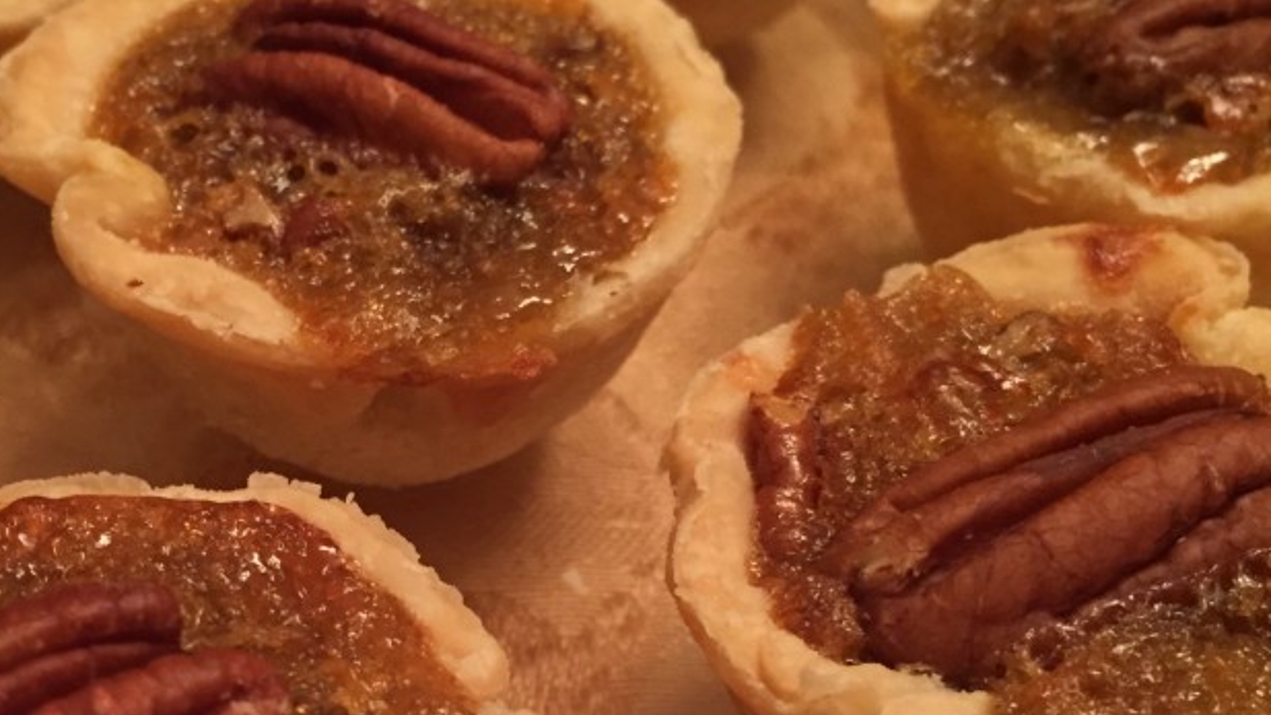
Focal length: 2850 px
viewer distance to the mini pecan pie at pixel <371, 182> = 7.6 in
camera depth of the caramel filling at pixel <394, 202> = 7.6 in
